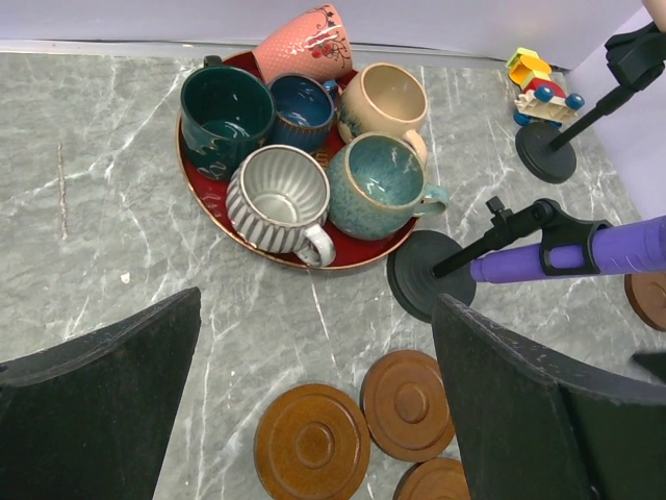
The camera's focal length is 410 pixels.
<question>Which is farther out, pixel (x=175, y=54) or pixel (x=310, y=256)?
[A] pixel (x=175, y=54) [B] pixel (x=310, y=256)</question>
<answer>[A]</answer>
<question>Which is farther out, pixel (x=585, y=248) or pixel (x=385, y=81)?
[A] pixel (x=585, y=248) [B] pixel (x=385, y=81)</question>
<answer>[B]</answer>
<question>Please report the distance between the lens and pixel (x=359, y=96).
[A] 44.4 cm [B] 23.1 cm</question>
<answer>[A]</answer>
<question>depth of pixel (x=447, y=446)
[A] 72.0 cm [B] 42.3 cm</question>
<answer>[B]</answer>
